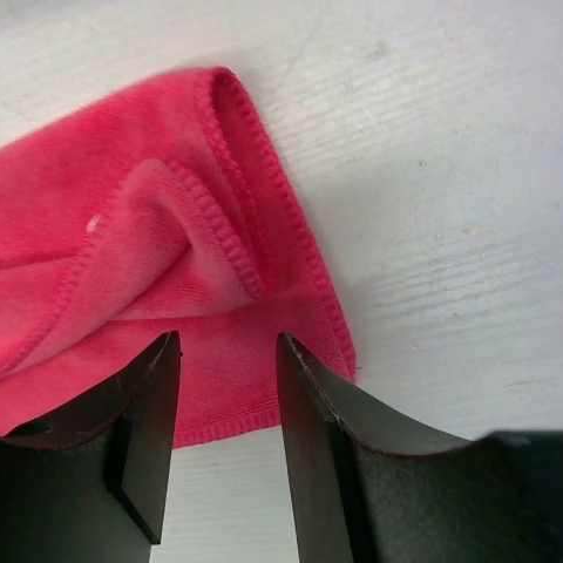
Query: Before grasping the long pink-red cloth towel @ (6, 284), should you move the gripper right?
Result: Nope
